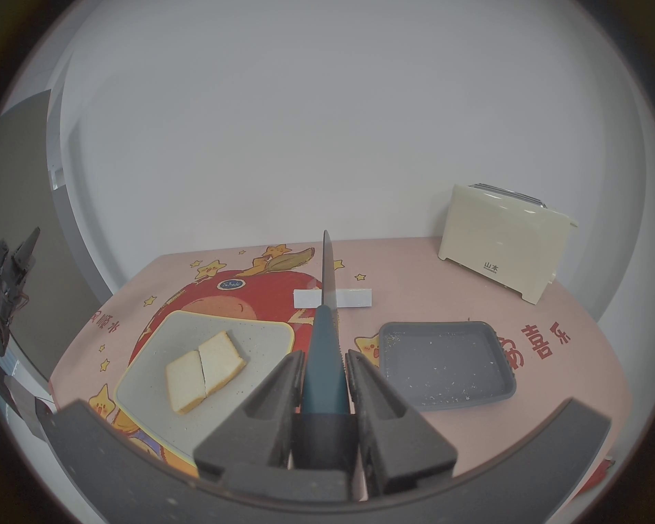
Input: When you look at this photo, can you tell me which of the two, point x=346, y=171 or the grey rectangular tray located at x=444, y=362, is positioned farther away from the camera that took it? Reply in plain English.
Output: Point x=346, y=171 is more distant.
Input: What's the camera depth reading for point x=267, y=264, in meters? Reply in plain English.
Output: That's 0.398 meters.
Input: What's the 3D distance the grey rectangular tray located at x=444, y=362 to point x=458, y=268, in meters? Reply in plain English.
Output: Around 0.223 meters, point to point.
Input: the camera and point x=238, y=364 more than 0.1 meters apart? Answer yes or no.
Output: Yes.
Input: What distance is point x=213, y=342 from the camera at, in meters? Reply in plain English.
Output: That's 0.206 meters.
